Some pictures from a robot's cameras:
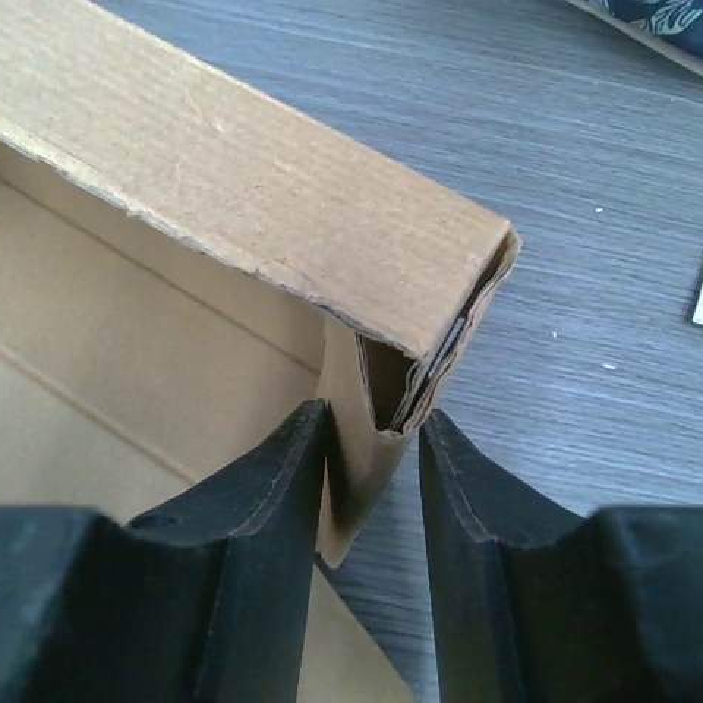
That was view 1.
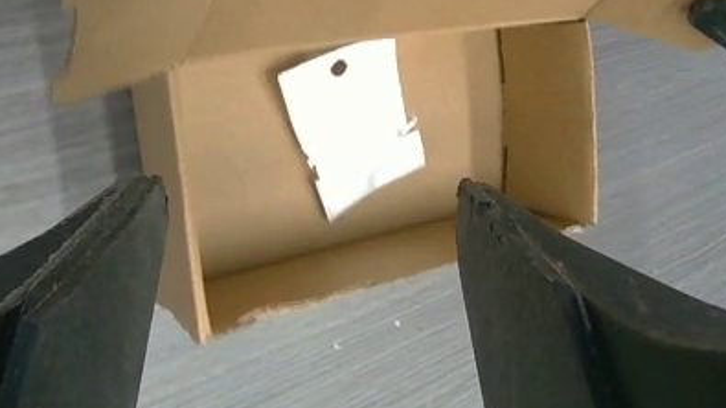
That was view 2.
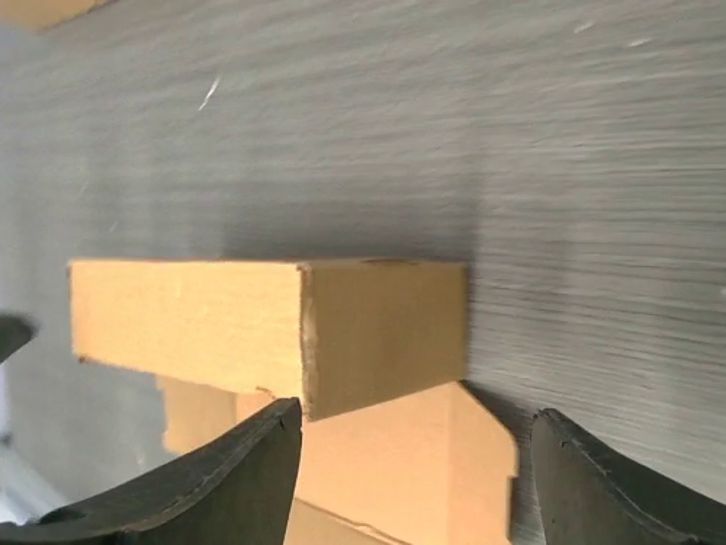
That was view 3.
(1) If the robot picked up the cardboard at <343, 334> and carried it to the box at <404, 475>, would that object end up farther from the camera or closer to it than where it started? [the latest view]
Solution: farther
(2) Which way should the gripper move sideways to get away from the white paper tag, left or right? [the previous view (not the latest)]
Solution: left
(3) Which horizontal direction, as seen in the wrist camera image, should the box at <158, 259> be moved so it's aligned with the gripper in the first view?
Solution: right
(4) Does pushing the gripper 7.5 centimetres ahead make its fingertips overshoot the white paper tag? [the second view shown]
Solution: no
